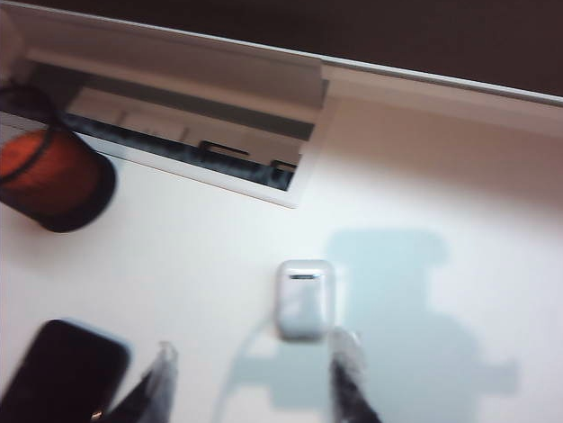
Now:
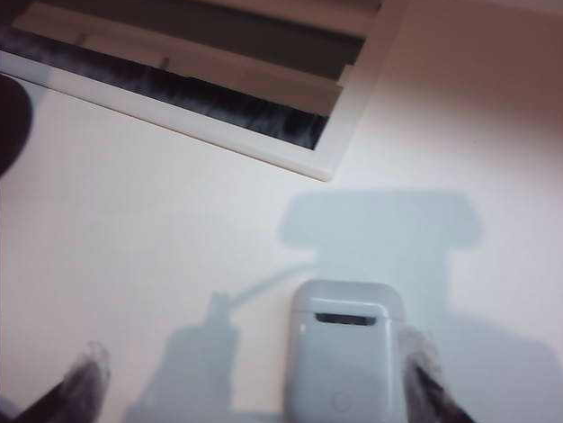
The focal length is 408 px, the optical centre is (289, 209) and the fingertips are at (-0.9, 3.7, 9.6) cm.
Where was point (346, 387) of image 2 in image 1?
[303, 308]
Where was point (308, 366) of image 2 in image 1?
[285, 300]
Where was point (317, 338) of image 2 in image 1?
[289, 286]
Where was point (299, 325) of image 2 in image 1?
[280, 281]
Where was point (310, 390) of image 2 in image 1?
[286, 311]
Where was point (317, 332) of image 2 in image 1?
[289, 284]
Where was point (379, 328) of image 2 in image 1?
[319, 280]
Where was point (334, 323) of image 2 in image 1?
[298, 279]
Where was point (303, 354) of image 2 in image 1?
[282, 295]
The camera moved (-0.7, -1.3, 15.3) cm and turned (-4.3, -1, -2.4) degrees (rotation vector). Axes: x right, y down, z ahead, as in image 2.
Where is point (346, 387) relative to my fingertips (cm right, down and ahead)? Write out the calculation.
Match in image 1: (303, 308)
Lens distortion: small
With the camera's turn undone = (303, 308) rotated by (4.3, 1, 2.4) degrees = (306, 277)
Disparity in y = 277 - 387 = -110 px
Pixels from centre = 277 - 209 = 68 px
Depth = (focal length * move down - pixels from centre * move ahead) / disparity = (408 * (-1.3) - 68 * 15.3) / (-110) = (-530.4 - 1040.4) / (-110) = -1570.8 / (-110) = 14.3 cm
Right of the camera = (x - centre x) * depth / focal length = (346 - 289) * 14.3 / 408 = 2.0 cm
Down from the camera = (y - centre y) * depth / focal length = (387 - 209) * 14.3 / 408 = 6.2 cm
From the fingertips = (right, down, depth) - fingertips = (2.0, 6.2, 14.3) - (-0.9, 3.7, 9.6) = (2.9, 2.5, 4.7) cm
Between the fingers? no
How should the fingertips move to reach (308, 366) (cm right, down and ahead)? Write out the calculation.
Match in image 1: (285, 300)
Lens distortion: small
With the camera's turn undone = (285, 300) rotated by (4.3, 1, 2.4) degrees = (289, 268)
Disparity in y = 268 - 366 = -98 px
Pixels from centre = 268 - 209 = 59 px
Depth = (focal length * move down - pixels from centre * move ahead) / disparity = (408 * (-1.3) - 59 * 15.3) / (-98) = (-530.4 - 902.7) / (-98) = -1433.1 / (-98) = 14.6 cm
Right of the camera = (x - centre x) * depth / focal length = (308 - 289) * 14.6 / 408 = 0.7 cm
Down from the camera = (y - centre y) * depth / focal length = (366 - 209) * 14.6 / 408 = 5.6 cm
From the fingertips = (right, down, depth) - fingertips = (0.7, 5.6, 14.6) - (-0.9, 3.7, 9.6) = (1.6, 1.9, 5.0) cm
Between the fingers? no
